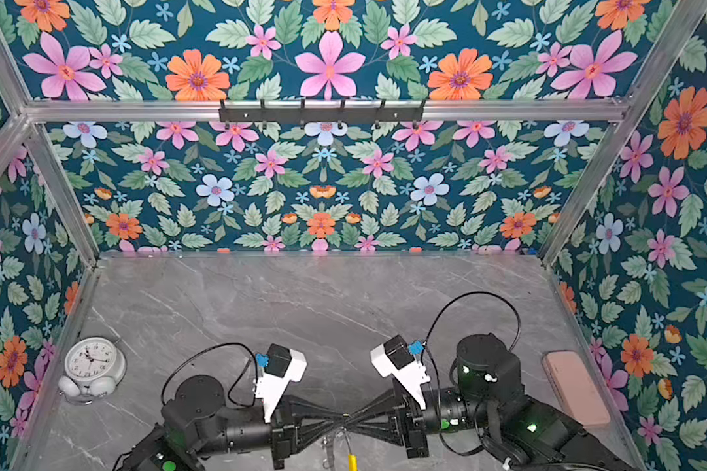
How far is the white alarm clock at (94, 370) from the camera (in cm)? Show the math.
Real size ≈ 13.7 cm
Endpoints: (82, 403), (105, 338)
Apparent size = √((105 − 82)² + (403 − 338)²) = 69 px
Focal length ≈ 480 px
Depth = focal length × real size ÷ apparent size = 480 × 13.7 ÷ 69 = 95.3 cm
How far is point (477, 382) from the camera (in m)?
0.570
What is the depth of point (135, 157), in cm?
104.6
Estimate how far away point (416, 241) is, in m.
1.245
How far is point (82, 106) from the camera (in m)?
0.947
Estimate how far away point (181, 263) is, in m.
1.220
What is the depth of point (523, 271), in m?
1.212
